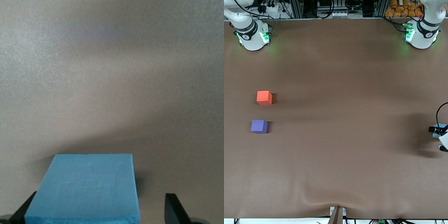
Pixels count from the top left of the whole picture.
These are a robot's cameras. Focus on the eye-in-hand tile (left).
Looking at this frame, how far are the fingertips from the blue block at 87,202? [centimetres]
5.9 cm
